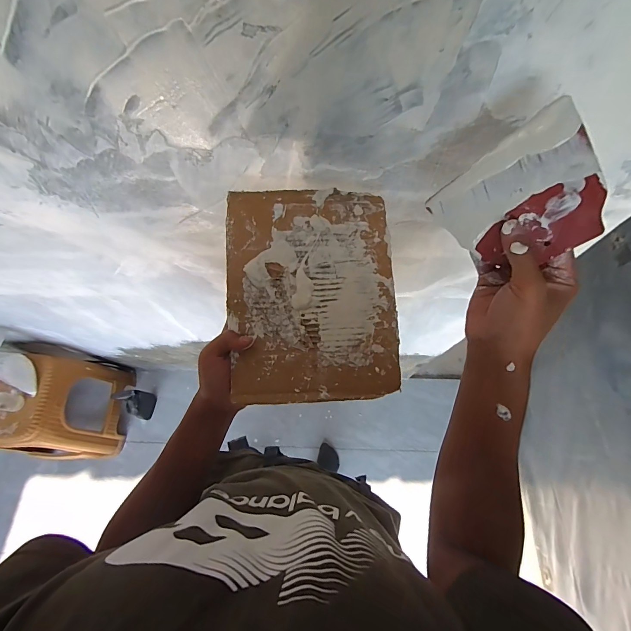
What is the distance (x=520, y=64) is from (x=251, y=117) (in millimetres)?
253

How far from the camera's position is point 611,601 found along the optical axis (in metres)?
0.893

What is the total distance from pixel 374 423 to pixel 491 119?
1.276m

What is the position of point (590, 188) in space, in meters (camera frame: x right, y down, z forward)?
(0.212, -0.099, 0.264)

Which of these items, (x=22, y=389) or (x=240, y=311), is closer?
(x=240, y=311)

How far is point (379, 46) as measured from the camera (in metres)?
0.281

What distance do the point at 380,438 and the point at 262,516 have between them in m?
1.156

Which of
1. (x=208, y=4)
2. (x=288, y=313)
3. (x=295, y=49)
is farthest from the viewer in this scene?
(x=288, y=313)

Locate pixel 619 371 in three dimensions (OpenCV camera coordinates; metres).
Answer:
(0.659, 0.118, 0.764)

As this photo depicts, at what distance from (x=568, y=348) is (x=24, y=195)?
1208 millimetres

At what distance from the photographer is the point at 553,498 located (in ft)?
3.663

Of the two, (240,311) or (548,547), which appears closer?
(240,311)

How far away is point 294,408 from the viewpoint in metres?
1.440

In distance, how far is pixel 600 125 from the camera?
34.0 cm

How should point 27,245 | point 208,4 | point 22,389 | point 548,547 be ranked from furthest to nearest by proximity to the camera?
point 548,547 → point 22,389 → point 27,245 → point 208,4

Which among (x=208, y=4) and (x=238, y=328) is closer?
(x=208, y=4)

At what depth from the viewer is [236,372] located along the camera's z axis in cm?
37.3

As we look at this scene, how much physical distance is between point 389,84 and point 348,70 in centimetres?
4.1

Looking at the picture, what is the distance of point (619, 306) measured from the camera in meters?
0.723

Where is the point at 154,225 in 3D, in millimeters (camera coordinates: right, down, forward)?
(-255, -142, 512)

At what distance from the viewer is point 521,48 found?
281 mm

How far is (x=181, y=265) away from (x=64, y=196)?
0.696 ft

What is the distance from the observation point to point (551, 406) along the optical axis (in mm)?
1068
